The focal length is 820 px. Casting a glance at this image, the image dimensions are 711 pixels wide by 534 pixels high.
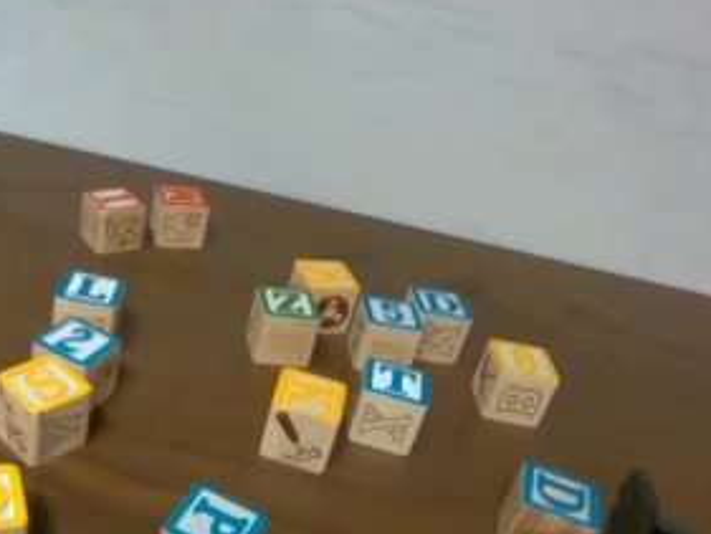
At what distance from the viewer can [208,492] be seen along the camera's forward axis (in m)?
0.287

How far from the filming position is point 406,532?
0.350m

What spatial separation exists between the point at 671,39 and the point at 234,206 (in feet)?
0.986

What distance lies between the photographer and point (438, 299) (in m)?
0.472

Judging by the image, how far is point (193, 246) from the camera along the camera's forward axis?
51.6cm

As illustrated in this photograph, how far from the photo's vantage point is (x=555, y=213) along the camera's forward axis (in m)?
0.635

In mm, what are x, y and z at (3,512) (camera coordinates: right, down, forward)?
(-115, 81, 251)

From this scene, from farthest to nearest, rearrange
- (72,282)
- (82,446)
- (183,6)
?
(183,6) → (72,282) → (82,446)

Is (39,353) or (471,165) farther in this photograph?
(471,165)

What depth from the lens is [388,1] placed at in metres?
0.565

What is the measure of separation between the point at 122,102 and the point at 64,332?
29.4 cm

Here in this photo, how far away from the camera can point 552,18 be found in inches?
22.53

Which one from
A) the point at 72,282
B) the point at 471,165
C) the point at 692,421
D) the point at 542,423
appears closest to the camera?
the point at 72,282

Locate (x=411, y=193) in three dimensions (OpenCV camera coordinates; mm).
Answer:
(37, -54, 628)

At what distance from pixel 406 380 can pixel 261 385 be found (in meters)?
0.071

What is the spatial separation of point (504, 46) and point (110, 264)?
29.9 centimetres

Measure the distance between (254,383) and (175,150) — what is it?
0.869 ft

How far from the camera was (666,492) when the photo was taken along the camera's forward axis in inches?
17.08

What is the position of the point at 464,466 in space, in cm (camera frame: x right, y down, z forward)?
(4.9, 9.5, 40.2)

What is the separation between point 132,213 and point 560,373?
267mm

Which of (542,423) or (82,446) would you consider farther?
(542,423)

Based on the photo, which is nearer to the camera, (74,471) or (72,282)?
(74,471)

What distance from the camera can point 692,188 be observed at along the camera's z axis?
0.626 meters
